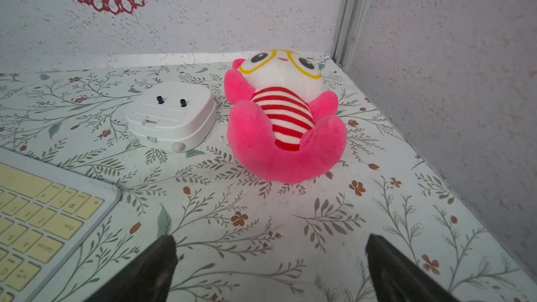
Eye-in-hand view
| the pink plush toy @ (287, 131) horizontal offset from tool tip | 1.2 centimetres to the right |
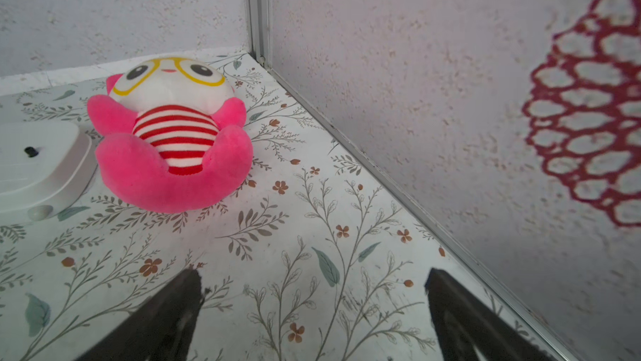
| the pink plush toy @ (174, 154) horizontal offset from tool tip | 11.8 centimetres to the left |
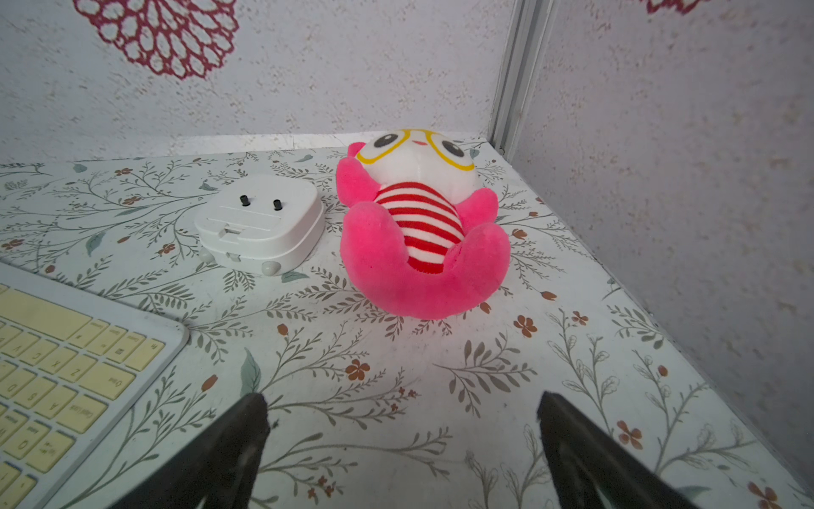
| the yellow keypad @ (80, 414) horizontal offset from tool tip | 18.9 centimetres to the left |
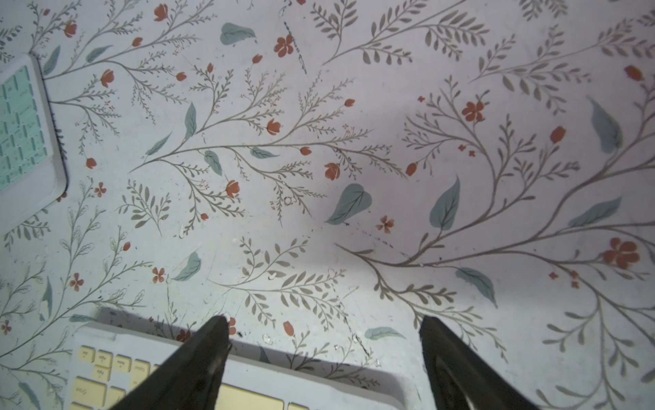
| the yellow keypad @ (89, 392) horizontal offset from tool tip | 17.8 centimetres to the left |
